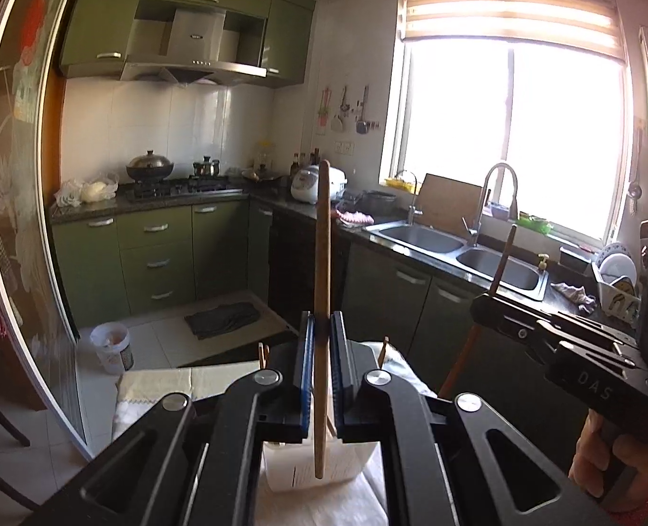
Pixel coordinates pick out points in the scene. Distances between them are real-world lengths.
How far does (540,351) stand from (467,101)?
1.672m

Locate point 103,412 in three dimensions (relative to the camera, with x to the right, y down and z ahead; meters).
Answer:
(-1.017, 0.713, 0.936)

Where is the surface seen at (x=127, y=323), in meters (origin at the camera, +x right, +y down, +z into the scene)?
(-1.241, 0.402, 1.526)

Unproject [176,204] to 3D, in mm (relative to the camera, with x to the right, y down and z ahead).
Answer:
(-840, -330, 1492)

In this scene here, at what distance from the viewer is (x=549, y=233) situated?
1091 mm

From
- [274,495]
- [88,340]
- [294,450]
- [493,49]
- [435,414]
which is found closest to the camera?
[435,414]

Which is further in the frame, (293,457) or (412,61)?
(412,61)

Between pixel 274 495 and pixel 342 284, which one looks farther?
pixel 342 284

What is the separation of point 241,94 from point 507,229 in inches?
82.94

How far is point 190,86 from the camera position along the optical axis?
1686mm

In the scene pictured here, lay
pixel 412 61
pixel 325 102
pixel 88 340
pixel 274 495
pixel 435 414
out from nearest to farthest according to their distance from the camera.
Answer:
pixel 435 414, pixel 274 495, pixel 88 340, pixel 412 61, pixel 325 102

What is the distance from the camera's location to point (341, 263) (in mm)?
1311

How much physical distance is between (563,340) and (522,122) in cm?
154.7

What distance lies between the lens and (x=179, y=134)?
1.787 meters

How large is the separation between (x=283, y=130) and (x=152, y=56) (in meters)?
1.243

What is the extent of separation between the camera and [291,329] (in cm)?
178.3

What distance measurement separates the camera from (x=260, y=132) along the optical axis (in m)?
2.238

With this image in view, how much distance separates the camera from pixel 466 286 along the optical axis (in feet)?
2.912

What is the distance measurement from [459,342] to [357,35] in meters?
1.964

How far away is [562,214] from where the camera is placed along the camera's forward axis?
42.29 inches

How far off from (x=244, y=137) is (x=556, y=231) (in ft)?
7.418

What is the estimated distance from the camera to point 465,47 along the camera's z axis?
1.193 metres

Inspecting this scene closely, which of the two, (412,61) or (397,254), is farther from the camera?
(412,61)
